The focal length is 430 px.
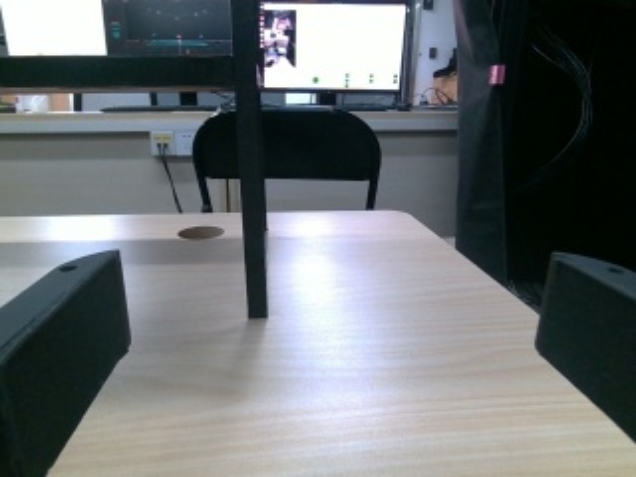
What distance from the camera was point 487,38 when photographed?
1.216m

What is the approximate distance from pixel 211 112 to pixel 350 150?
704 millimetres

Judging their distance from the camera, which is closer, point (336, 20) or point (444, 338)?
point (444, 338)

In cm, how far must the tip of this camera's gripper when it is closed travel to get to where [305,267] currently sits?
28.5

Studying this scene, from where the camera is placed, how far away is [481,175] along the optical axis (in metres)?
1.284

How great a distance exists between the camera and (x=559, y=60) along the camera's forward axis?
47.16 inches

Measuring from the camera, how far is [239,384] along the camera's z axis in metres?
0.233

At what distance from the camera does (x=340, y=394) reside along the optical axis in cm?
22.8

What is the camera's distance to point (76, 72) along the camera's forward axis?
25.8cm

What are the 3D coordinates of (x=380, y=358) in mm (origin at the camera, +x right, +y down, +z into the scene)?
(37, 72, 261)

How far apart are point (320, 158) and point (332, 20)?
0.997 metres

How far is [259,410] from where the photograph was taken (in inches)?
8.41

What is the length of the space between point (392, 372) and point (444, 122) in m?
1.448

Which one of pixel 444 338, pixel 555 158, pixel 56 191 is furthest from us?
pixel 56 191

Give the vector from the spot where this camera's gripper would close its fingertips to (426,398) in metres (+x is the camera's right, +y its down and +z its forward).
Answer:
(0.054, 0.076, 0.114)

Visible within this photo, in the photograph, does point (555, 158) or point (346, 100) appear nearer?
point (555, 158)

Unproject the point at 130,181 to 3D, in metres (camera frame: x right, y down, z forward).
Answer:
(-0.652, -0.197, 1.463)

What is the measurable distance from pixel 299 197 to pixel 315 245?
3.355ft

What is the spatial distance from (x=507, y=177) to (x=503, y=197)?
6.1cm

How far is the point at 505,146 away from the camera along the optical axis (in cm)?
126.5

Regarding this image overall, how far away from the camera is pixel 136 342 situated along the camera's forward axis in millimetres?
269

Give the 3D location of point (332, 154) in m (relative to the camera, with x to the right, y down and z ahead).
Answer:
(0.032, -0.191, 0.982)

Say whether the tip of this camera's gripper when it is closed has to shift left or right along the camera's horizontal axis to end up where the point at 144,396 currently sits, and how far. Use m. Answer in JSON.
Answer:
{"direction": "left", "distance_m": 0.092}

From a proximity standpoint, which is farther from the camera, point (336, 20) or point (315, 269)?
point (336, 20)

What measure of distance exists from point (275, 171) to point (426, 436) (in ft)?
2.770

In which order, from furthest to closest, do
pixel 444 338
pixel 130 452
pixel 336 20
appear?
pixel 336 20 > pixel 444 338 > pixel 130 452

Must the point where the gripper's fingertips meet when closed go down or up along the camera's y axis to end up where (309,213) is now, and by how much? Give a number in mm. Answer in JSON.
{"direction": "up", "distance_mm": 39}
